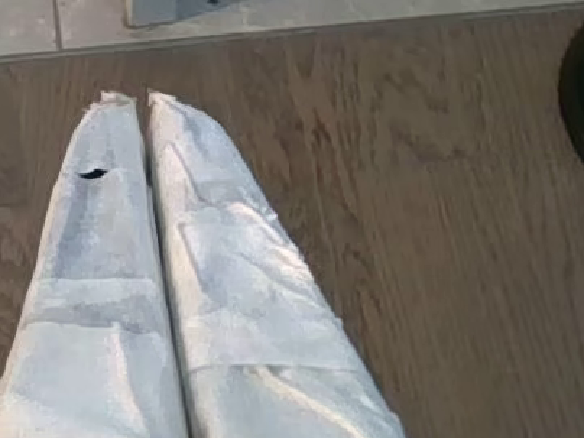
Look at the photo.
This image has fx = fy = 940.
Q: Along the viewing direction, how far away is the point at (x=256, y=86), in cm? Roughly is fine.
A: 81cm.
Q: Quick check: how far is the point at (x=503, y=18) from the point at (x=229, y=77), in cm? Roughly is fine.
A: 25cm.
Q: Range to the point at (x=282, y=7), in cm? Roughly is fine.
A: 84cm.
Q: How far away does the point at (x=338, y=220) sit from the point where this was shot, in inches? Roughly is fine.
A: 31in.
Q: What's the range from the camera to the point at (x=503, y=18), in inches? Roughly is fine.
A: 34in.
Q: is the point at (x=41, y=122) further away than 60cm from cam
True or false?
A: True.
